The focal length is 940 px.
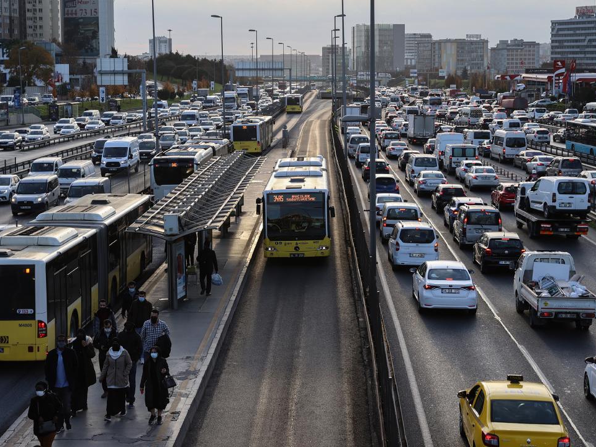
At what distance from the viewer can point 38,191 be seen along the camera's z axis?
4603cm

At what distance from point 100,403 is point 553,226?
80.0ft

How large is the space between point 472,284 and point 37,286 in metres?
11.8

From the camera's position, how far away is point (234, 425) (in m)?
16.9

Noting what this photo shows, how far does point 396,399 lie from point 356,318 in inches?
444

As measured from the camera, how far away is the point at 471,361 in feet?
69.3

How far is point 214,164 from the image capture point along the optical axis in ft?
135

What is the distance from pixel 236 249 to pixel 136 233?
702cm

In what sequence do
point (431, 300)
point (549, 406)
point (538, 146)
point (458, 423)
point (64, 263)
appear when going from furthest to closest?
point (538, 146)
point (431, 300)
point (64, 263)
point (458, 423)
point (549, 406)

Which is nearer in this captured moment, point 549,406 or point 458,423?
point 549,406

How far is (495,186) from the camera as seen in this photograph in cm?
5368

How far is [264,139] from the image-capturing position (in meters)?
78.2

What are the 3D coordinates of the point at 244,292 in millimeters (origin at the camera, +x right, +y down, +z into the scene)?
(-1652, 2111, 29016)

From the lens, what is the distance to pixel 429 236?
3159 cm

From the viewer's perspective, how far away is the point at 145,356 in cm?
1721

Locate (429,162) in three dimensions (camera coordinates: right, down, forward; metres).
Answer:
(8.10, -3.76, 57.80)

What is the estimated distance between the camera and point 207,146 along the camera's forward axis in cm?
5249

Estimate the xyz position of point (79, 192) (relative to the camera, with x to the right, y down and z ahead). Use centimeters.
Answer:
(-1004, -144, 4344)

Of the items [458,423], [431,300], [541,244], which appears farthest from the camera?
[541,244]

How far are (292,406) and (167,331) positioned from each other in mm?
2870

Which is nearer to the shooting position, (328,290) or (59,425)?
(59,425)

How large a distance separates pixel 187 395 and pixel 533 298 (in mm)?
10490

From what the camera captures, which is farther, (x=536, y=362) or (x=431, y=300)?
(x=431, y=300)
